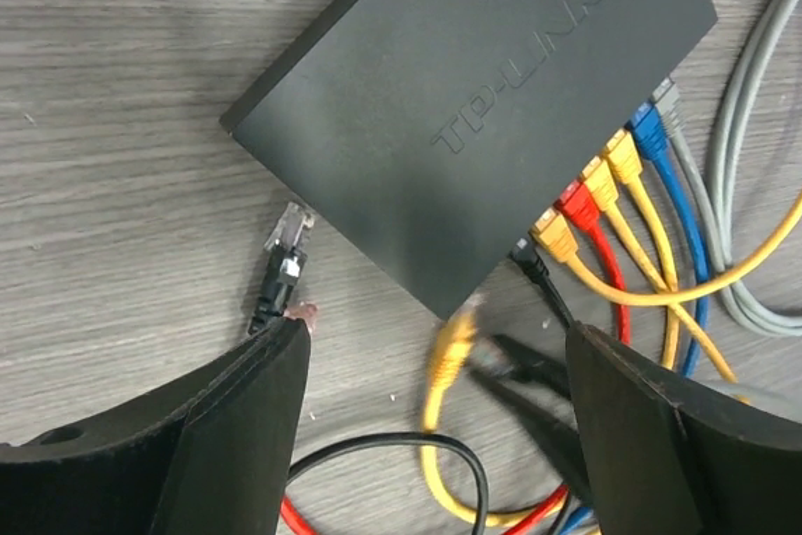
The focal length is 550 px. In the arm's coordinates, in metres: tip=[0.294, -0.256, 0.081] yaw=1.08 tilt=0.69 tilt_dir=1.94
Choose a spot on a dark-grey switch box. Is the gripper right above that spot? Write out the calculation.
Dark-grey switch box: pixel (445, 98)
Spot straight below the gripper: (355, 256)
Error right in the picture ≈ 0.022 m
Error up in the picture ≈ 0.056 m
Picture right, in the arm's axes = (cos(yaw), sin(yaw)) = (cos(1.08), sin(1.08)) = (0.471, 0.882)
Picture up, in the arm's axes = (-sin(yaw), cos(yaw)) = (-0.882, 0.471)
Move = error right * picture right + error up * picture up = 0.022 * (0.471, 0.882) + 0.056 * (-0.882, 0.471) = (-0.039, 0.046) m
Goal = tip + move = (0.294, -0.256) + (-0.039, 0.046) = (0.255, -0.210) m
Distance to move = sqrt((-0.039)^2 + 0.046^2) = 0.060 m
Lined up (within 0.02 m)? 0.060 >= 0.02, so no
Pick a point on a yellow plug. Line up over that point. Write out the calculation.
Yellow plug: pixel (620, 151)
Spot straight below the gripper: (355, 256)
Error right in the picture ≈ 0.107 m
Error up in the picture ≈ 0.032 m
Picture right, in the arm's axes = (cos(yaw), sin(yaw)) = (cos(1.08), sin(1.08)) = (0.471, 0.882)
Picture up, in the arm's axes = (-sin(yaw), cos(yaw)) = (-0.882, 0.471)
Move = error right * picture right + error up * picture up = 0.107 * (0.471, 0.882) + 0.032 * (-0.882, 0.471) = (0.022, 0.109) m
Goal = tip + move = (0.294, -0.256) + (0.022, 0.109) = (0.316, -0.147) m
Distance to move = sqrt(0.022^2 + 0.109^2) = 0.111 m
Lined up before the move (within 0.02 m)? 0.111 >= 0.02, so no
